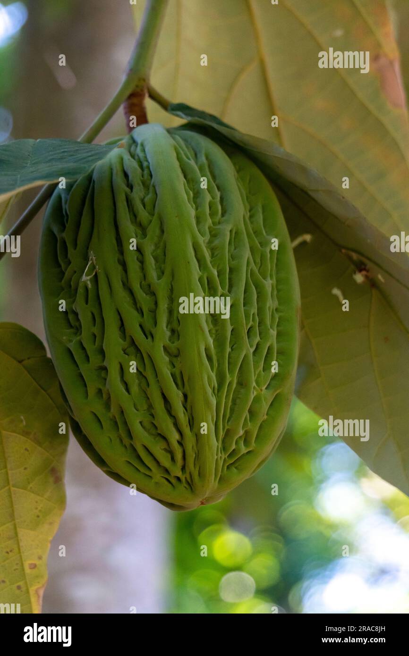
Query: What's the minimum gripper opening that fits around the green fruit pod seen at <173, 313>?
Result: approx. 9.5 cm
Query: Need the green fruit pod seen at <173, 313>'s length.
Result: approx. 14.5 cm
